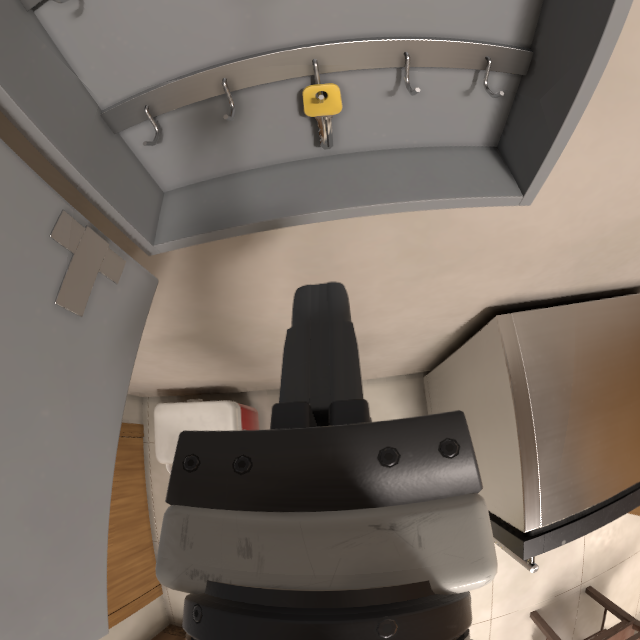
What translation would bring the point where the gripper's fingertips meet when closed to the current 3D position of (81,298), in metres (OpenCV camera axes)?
(-0.131, -0.003, 0.014)

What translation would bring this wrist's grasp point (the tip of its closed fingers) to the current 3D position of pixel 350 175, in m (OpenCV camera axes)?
(0.021, -0.093, 0.083)

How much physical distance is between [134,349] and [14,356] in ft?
0.311

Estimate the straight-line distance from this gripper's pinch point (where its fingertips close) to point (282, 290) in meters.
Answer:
0.357

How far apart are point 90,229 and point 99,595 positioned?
252 millimetres

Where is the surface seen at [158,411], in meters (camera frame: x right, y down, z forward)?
(-0.657, 0.372, 1.176)

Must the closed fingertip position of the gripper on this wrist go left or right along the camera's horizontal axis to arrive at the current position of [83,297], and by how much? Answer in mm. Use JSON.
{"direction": "left", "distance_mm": 131}

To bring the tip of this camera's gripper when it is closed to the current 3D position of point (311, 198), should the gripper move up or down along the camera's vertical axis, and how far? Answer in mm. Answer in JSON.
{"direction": "up", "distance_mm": 74}

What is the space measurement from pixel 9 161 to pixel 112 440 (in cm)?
17.6

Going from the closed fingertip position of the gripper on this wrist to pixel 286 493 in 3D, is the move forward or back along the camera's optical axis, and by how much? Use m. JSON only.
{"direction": "back", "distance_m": 0.071}

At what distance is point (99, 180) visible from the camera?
0.153m

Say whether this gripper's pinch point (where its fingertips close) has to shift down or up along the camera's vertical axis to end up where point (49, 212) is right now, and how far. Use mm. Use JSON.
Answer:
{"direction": "up", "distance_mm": 44}

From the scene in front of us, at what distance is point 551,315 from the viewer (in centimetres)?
57.9

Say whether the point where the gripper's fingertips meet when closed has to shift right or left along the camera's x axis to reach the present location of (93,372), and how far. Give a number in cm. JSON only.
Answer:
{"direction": "left", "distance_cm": 13.6}

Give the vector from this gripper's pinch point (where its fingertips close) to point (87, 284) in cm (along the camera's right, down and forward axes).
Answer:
(-12.9, -1.1, 1.7)

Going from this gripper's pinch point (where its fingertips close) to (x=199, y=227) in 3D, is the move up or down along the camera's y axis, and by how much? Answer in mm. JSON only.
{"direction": "up", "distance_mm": 58}

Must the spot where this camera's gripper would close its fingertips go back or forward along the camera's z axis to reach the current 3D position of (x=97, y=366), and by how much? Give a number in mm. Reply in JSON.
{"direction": "forward", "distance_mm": 32}

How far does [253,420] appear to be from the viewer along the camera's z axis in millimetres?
1373

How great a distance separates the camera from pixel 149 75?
5.28 inches

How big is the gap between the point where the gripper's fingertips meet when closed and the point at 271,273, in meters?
0.308
